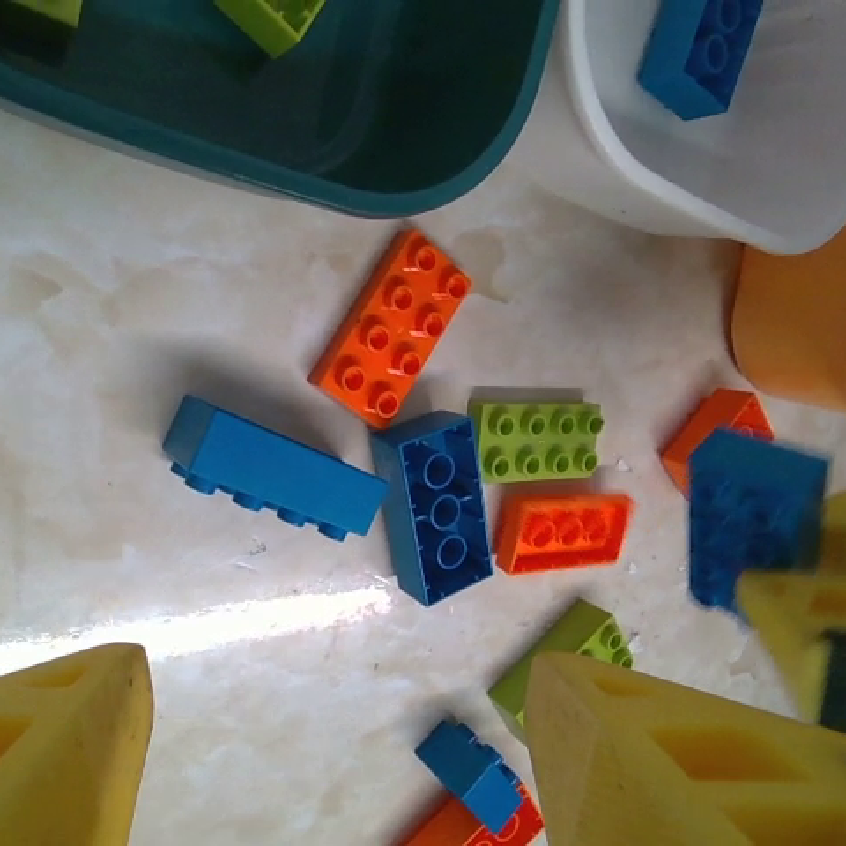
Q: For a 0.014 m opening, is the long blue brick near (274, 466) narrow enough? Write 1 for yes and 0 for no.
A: 0
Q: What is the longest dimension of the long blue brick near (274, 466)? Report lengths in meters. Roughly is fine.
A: 0.07 m
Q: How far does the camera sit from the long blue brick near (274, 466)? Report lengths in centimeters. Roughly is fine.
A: 20 cm
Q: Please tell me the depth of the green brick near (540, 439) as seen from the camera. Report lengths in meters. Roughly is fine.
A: 0.28 m
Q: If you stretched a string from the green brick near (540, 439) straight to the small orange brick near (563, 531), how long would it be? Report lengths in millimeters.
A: 39 mm
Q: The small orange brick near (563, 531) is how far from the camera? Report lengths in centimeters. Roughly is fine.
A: 28 cm
